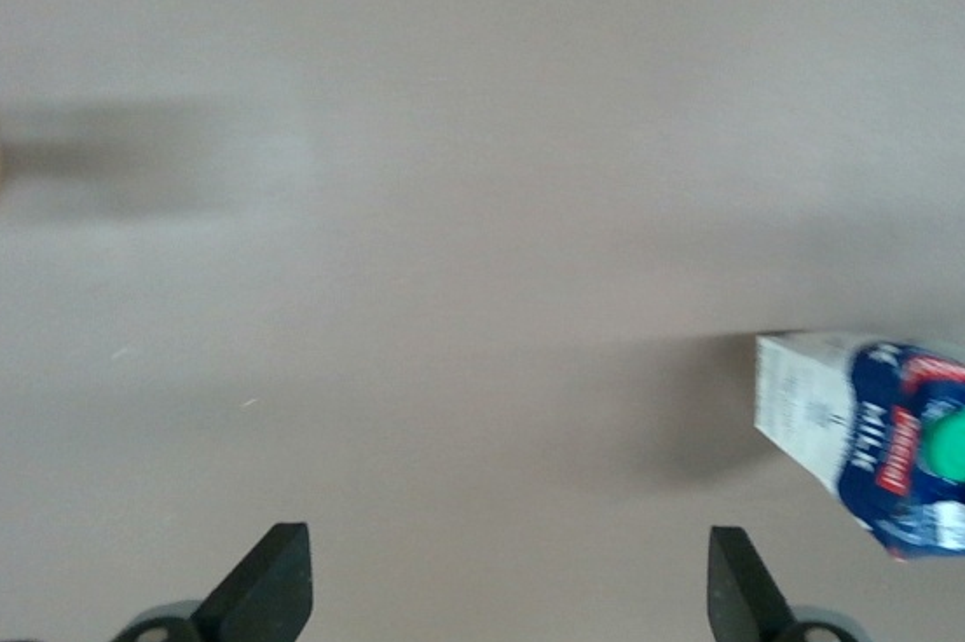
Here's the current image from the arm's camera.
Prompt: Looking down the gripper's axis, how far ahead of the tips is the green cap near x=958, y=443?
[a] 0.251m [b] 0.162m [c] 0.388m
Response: [b] 0.162m

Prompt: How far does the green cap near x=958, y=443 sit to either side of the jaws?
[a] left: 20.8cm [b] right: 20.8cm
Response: [b] right: 20.8cm

